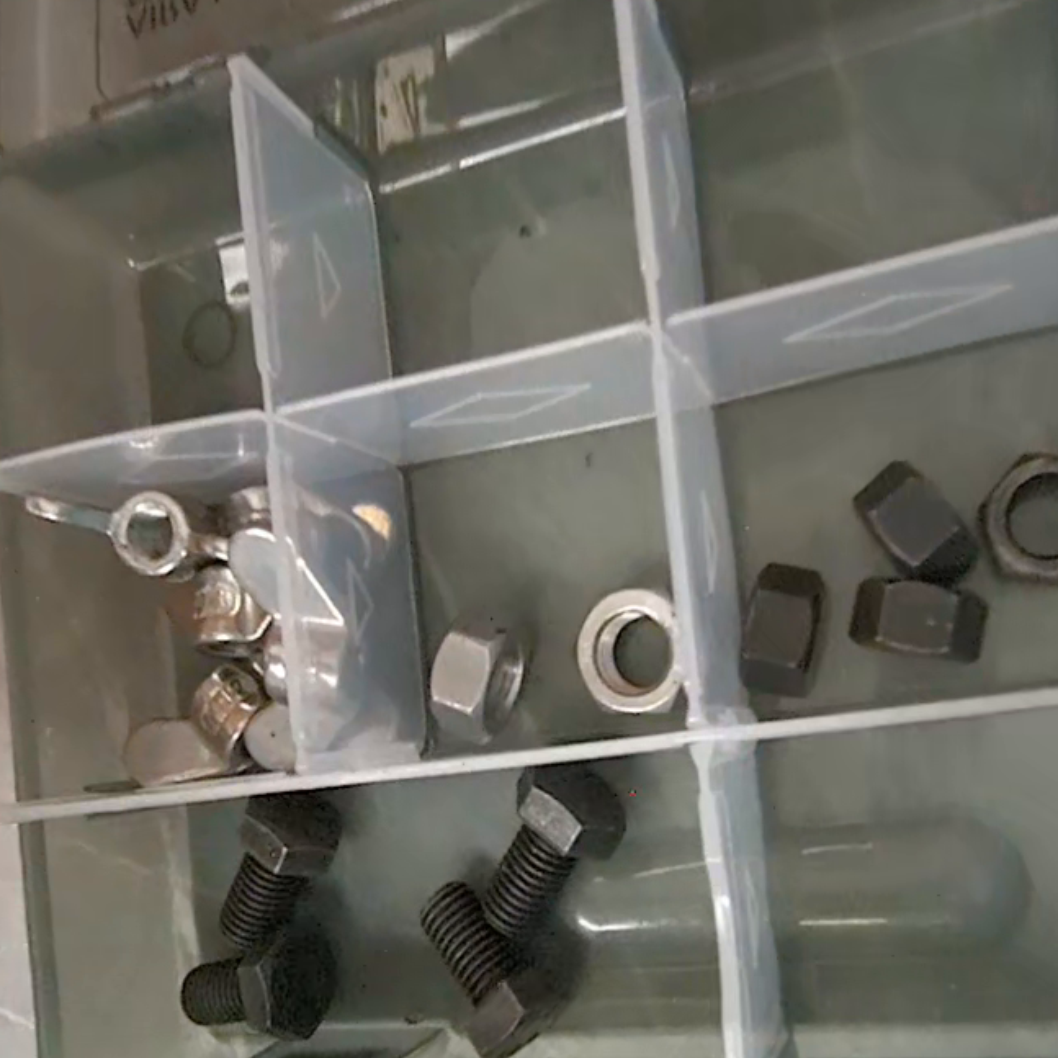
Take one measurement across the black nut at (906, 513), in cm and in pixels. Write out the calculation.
Actual size ≈ 2.3 cm
Endpoints: (873, 478), (964, 574)
Size in the image = √((964 − 873)² + (574 − 478)²) = 132 px
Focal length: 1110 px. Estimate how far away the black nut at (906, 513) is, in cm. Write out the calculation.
Depth = focal length × actual size ÷ size in the image = 1110 × 2.3 ÷ 132 = 19.3 cm
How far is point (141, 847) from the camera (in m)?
0.266
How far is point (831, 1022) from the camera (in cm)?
22.1
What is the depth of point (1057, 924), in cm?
20.7
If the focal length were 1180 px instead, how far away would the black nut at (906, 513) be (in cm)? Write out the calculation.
Depth = focal length × actual size ÷ size in the image = 1180 × 2.3 ÷ 132 = 20.6 cm
